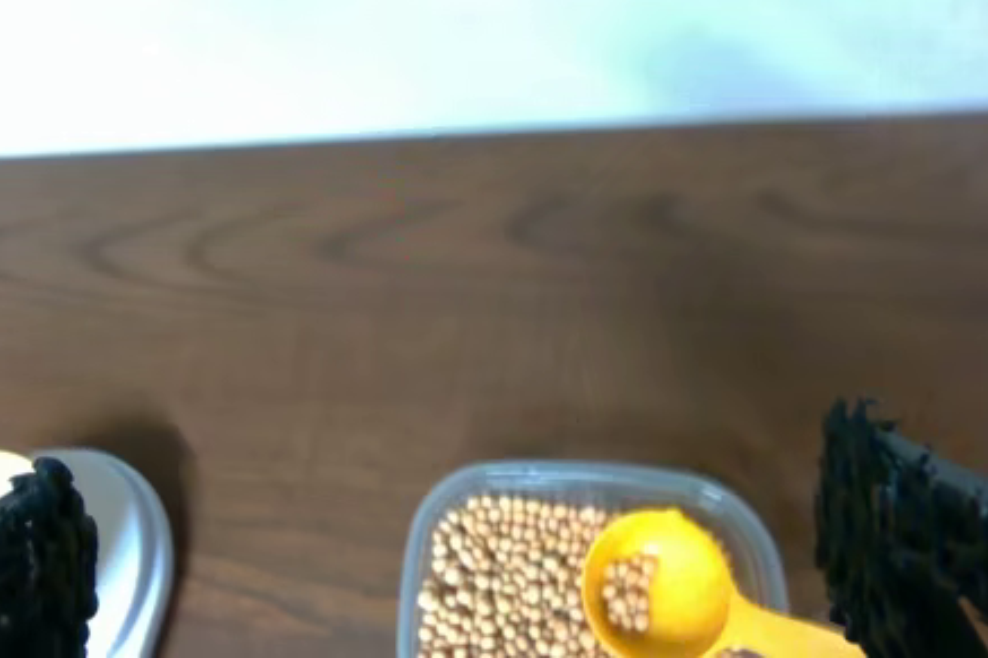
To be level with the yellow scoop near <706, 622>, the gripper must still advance 150 mm.
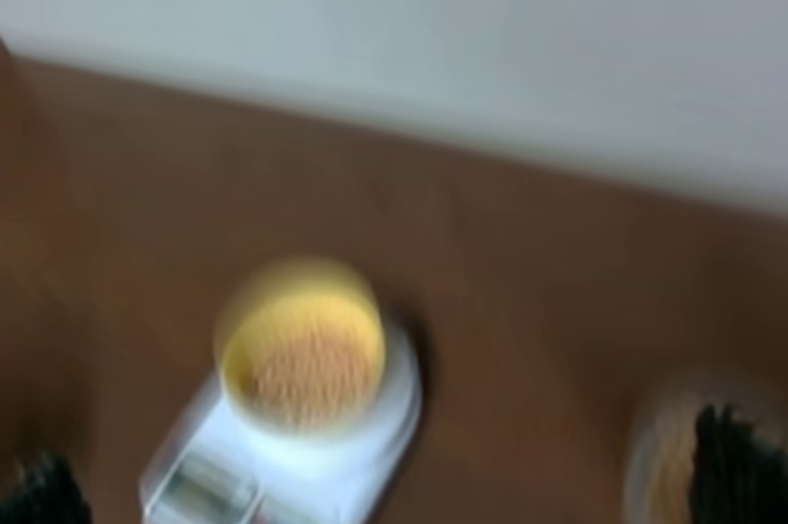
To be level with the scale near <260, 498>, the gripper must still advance 256 mm.
